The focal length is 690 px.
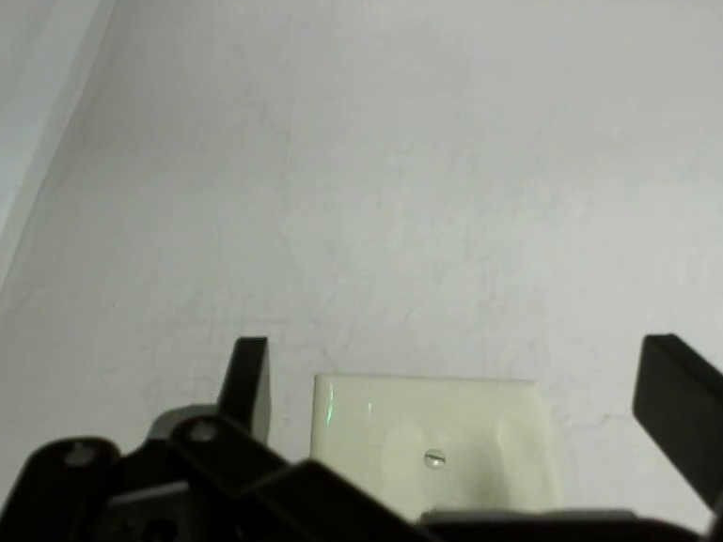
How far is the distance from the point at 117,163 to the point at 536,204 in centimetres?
18.5

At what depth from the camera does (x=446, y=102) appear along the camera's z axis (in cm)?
34.0

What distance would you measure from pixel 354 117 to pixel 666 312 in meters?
0.16

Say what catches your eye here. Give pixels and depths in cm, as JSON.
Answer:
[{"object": "screw", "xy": [435, 458], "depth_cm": 22.5}]

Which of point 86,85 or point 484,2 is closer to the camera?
point 86,85

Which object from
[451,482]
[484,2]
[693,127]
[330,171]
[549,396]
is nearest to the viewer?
[451,482]

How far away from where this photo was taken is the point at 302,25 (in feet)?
1.23

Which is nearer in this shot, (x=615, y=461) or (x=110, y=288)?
(x=615, y=461)

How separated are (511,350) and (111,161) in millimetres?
189

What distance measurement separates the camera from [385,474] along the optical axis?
22.1 cm

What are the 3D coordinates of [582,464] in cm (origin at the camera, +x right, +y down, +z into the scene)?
(7.2, 6.4, 23.0)

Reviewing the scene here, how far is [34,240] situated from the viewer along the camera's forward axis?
271 millimetres

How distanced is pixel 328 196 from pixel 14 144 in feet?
0.44

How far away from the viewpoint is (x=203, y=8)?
0.38m

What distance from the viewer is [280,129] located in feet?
1.05

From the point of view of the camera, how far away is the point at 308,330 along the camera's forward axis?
255 mm

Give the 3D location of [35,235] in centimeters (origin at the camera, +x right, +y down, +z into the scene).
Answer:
(-13.2, -1.5, 27.3)

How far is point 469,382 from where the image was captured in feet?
0.80
